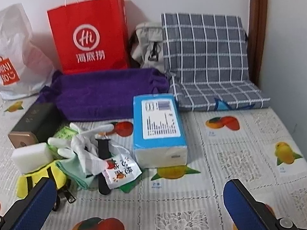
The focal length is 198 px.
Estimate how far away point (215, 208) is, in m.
0.275
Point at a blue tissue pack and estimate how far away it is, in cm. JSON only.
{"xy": [158, 126], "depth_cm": 35.4}
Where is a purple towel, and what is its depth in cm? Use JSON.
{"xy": [101, 92], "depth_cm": 57.8}
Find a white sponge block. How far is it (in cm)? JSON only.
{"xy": [33, 156], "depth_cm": 34.0}
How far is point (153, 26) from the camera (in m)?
0.549
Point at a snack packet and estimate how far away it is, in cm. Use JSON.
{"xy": [120, 171], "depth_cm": 33.1}
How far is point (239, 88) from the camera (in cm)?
50.1
